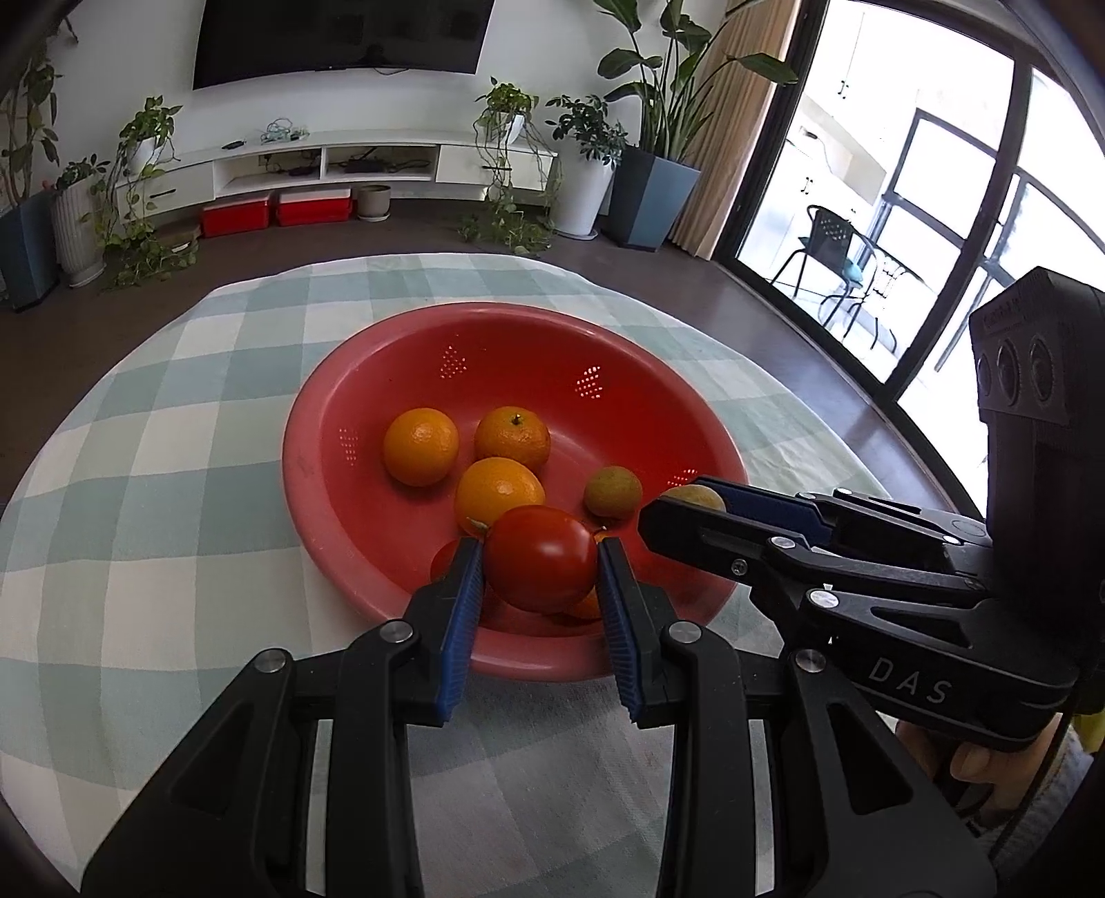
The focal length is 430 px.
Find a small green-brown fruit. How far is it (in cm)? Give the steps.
Position in the image: (613, 492)
Edge pixels: (593, 473), (629, 519)
Apparent span = √((629 − 593)² + (519 − 473)²) = 58 px
True span ≈ 2.9 cm
Distance from the camera = focal length × true span / apparent span = 430 × 2.9 / 58 = 21.5 cm
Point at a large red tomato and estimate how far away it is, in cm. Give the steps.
Position in the image: (541, 558)
Edge pixels: (483, 560), (596, 560)
Apparent span = 596 − 483 = 113 px
True span ≈ 3.0 cm
Distance from the camera = focal length × true span / apparent span = 430 × 3.0 / 113 = 11.4 cm
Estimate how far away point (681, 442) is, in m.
0.207
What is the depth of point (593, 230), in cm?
207.1
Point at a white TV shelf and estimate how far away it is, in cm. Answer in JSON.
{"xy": [332, 163], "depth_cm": 145.8}
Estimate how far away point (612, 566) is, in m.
0.104
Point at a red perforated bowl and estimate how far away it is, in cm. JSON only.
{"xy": [325, 484], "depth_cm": 13.1}
